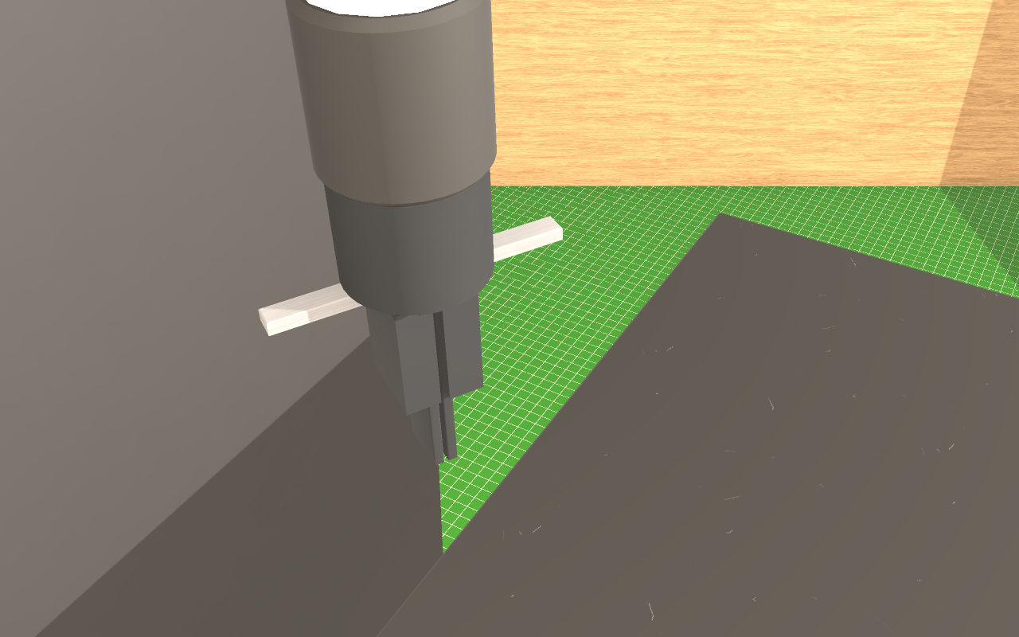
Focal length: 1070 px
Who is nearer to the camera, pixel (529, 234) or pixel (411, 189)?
pixel (411, 189)
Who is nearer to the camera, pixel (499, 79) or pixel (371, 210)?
pixel (371, 210)
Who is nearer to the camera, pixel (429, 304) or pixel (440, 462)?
pixel (429, 304)
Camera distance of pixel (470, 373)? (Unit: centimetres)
40.9
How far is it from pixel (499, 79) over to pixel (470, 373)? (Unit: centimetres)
214.5
